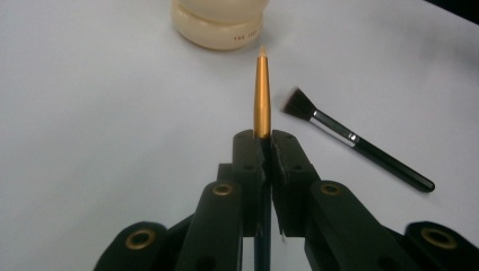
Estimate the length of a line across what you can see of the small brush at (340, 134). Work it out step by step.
True size ≈ 13.8 cm
Endpoints: (289, 98), (422, 191)
Apparent size = √((422 - 289)² + (191 - 98)²) = 162 px
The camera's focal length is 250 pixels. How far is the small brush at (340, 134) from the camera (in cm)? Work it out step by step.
Depth = focal length × true size / apparent size = 250 × 13.8 / 162 = 21.3 cm
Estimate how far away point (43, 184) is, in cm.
15.8
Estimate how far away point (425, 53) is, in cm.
33.8
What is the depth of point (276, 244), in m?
0.164
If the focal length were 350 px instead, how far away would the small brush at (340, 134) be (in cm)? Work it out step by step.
Depth = focal length × true size / apparent size = 350 × 13.8 / 162 = 29.8 cm
